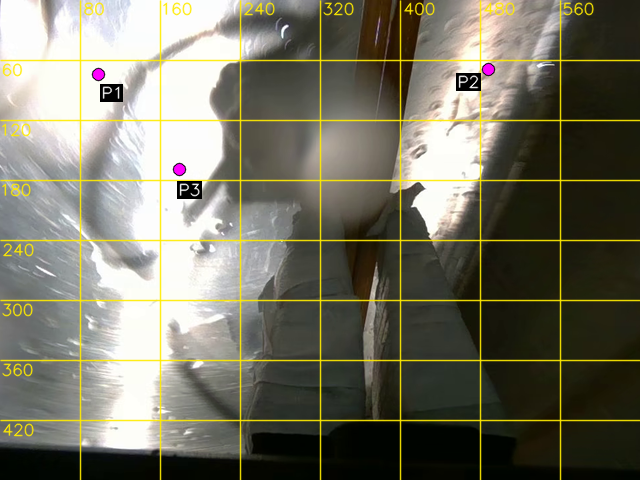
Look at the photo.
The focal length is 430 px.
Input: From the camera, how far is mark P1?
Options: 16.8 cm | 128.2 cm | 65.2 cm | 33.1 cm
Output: 16.8 cm
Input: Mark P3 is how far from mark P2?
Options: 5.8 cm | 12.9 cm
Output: 12.9 cm
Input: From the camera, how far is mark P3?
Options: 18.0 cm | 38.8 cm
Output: 18.0 cm
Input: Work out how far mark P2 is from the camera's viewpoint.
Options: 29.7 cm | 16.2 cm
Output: 16.2 cm
